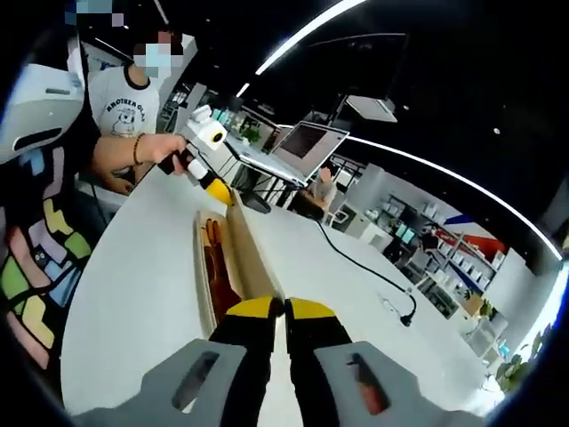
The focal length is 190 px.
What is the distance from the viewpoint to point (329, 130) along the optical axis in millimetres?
655

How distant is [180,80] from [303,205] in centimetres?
428.6

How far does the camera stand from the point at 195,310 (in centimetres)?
15.4

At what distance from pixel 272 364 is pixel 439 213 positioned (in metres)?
5.017

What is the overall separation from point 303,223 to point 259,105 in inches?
184.31

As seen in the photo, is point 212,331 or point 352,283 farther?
point 352,283

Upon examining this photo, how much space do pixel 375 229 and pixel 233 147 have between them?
3.091 m

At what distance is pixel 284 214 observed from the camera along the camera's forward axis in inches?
24.29

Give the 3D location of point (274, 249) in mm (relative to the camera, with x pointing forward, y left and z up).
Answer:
(367, 15, -72)

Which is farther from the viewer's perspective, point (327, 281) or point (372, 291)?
point (372, 291)

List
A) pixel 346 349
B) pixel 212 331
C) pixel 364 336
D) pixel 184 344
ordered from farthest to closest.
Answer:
pixel 364 336 → pixel 212 331 → pixel 184 344 → pixel 346 349

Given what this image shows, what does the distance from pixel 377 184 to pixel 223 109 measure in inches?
166.01

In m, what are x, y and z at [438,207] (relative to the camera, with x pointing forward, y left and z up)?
(3.416, -3.842, 0.134)

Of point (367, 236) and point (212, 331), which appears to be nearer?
point (212, 331)

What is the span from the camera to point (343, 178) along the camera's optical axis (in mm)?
5022

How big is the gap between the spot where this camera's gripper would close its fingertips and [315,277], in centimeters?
24.1

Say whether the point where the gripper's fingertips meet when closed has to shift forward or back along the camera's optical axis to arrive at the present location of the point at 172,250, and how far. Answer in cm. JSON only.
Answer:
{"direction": "forward", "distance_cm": 8.0}

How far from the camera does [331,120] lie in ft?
2.386

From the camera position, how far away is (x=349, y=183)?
4.961 m

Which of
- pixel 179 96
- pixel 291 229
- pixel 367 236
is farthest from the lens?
pixel 179 96

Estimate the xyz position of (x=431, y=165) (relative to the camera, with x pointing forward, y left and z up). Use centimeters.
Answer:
(285.0, -306.6, 98.7)

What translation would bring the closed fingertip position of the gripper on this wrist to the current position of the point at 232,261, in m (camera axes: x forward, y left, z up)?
(0.118, 0.079, -0.010)

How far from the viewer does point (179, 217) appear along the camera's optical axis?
276 millimetres

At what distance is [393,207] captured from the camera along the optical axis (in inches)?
164.35

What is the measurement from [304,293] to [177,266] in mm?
197

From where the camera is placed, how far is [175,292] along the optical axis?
0.519 feet

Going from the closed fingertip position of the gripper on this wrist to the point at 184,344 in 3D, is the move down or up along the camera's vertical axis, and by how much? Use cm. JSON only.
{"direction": "down", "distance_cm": 5.6}
